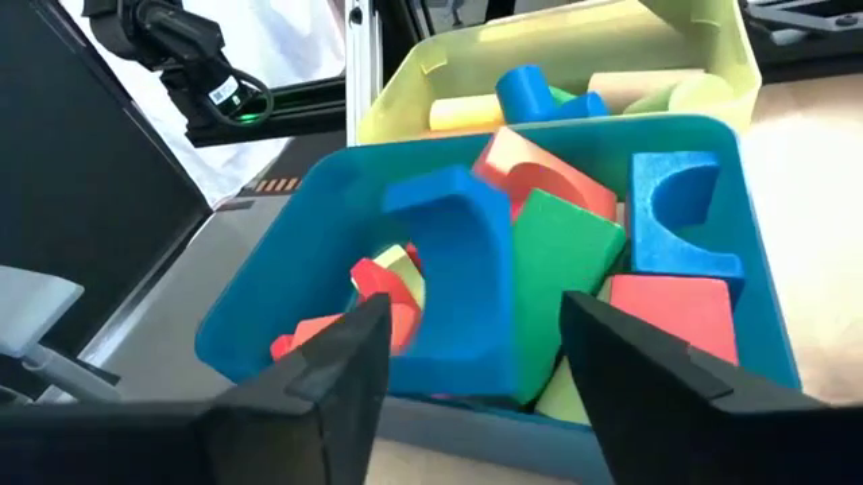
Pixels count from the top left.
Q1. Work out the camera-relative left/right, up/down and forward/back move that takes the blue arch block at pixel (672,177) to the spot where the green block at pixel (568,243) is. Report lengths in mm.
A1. 42 mm left, 23 mm down, 16 mm back

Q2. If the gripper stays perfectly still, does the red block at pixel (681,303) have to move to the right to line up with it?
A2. no

